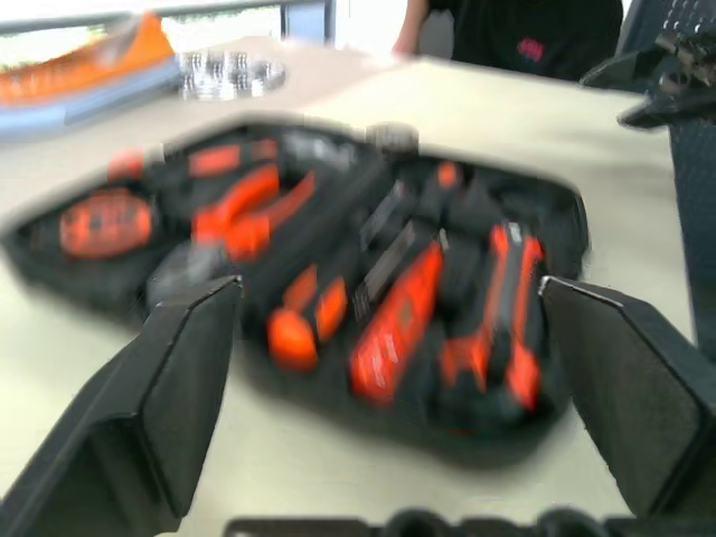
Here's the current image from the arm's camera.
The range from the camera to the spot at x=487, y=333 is 19.2 centimeters.
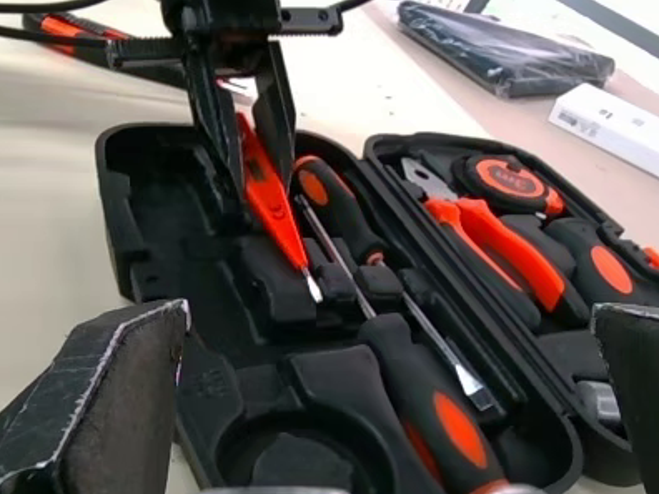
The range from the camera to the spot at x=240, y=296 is 27.8 centimeters.
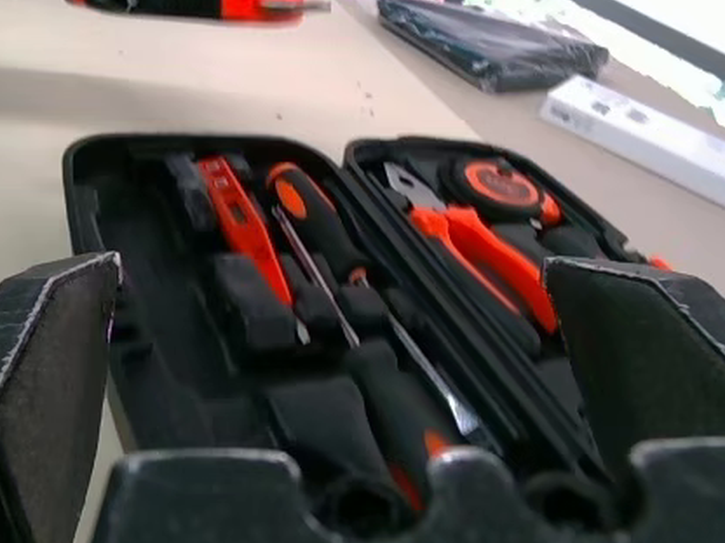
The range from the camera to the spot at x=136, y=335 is 23.6 centimeters.
